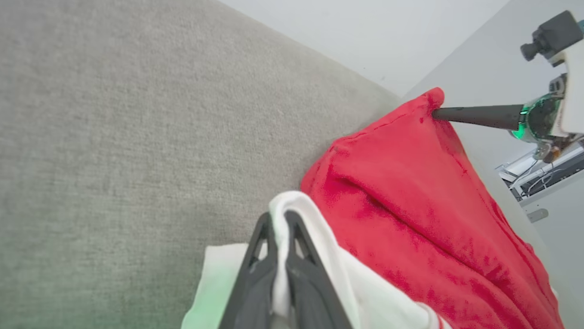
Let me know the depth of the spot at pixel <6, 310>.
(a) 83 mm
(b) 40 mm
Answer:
(a)
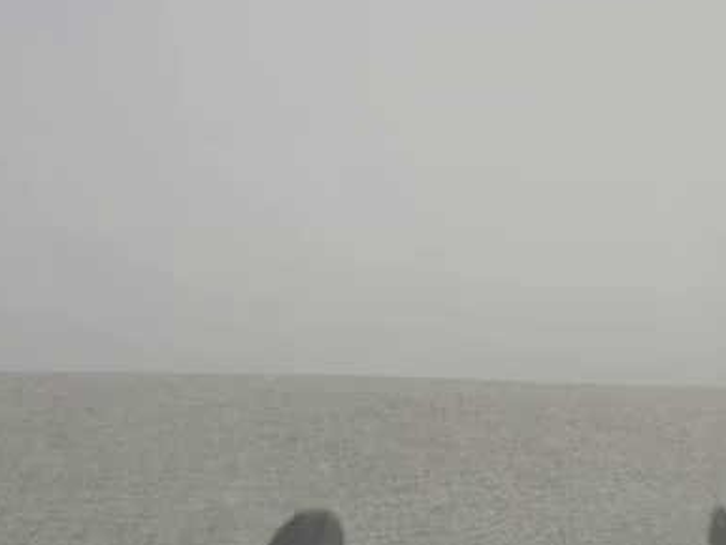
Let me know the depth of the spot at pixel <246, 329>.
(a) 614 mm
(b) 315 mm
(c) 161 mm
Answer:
(a)
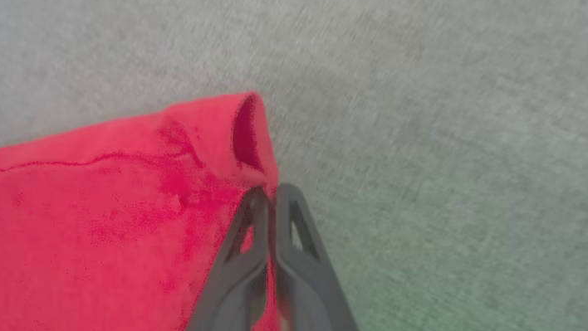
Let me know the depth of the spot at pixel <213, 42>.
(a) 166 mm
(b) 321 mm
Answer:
(a)
